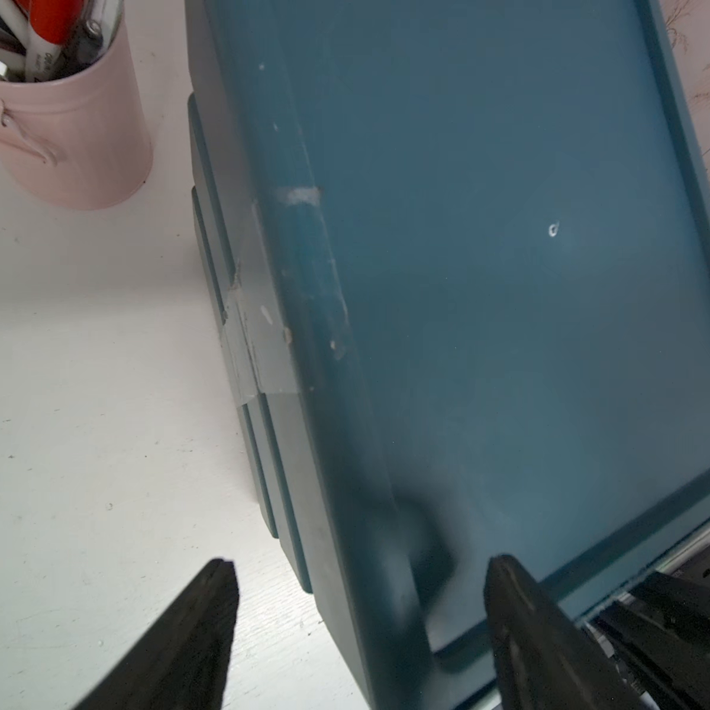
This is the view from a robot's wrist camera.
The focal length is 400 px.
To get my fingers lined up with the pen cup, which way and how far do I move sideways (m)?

Left 0.156 m

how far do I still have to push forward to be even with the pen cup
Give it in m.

0.171 m

